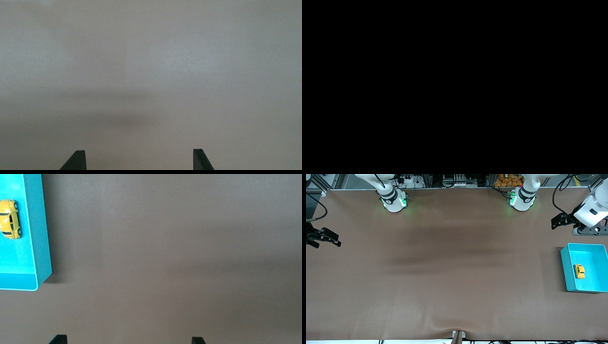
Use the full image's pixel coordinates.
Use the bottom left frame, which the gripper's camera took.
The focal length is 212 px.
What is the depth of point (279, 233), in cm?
56.3
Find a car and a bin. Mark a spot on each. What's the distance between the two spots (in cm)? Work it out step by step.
Car: at (8, 220), depth ≈ 54.9 cm
Bin: at (42, 223), depth ≈ 55.8 cm
Gap in the image plane ≈ 8.6 cm
Depth gap = 55.8 − 54.9 = 0.9 cm
Straight-line distance = √(gap in the image plane² + depth gap²) = √(8.6² + 0.9²) = 8.6 cm
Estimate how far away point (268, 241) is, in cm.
57.1
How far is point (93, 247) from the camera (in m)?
0.60
